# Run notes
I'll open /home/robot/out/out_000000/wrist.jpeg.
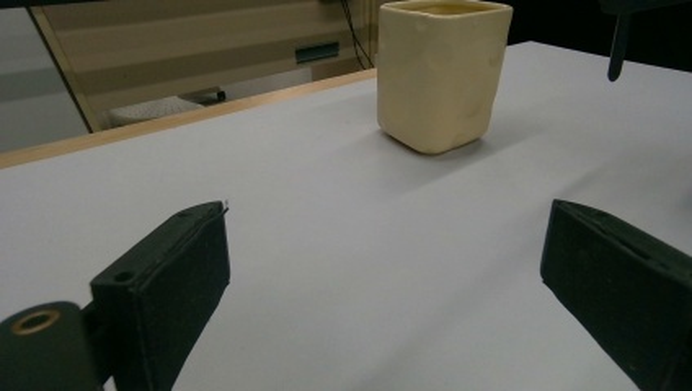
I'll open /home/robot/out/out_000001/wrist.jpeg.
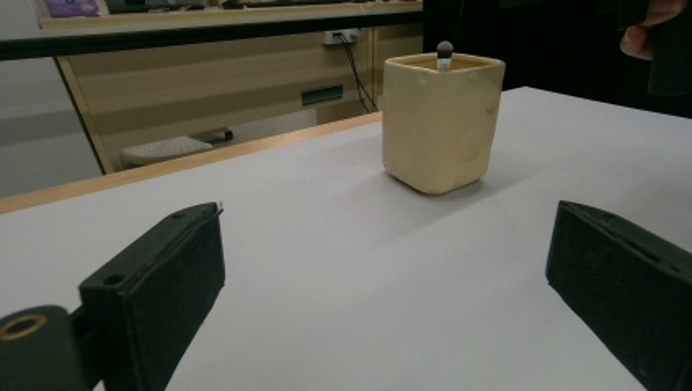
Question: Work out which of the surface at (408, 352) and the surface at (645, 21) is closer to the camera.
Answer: The surface at (408, 352).

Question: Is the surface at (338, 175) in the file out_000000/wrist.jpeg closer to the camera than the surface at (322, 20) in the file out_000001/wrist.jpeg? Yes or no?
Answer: Yes.

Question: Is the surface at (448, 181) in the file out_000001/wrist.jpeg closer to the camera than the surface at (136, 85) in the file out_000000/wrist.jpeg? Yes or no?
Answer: Yes.

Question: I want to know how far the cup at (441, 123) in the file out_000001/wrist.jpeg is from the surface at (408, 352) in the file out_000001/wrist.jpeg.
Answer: Around 17.5 cm.

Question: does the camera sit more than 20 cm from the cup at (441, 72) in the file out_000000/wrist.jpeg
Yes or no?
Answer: Yes.

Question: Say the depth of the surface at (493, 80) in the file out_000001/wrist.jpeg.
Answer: Around 28.4 cm.

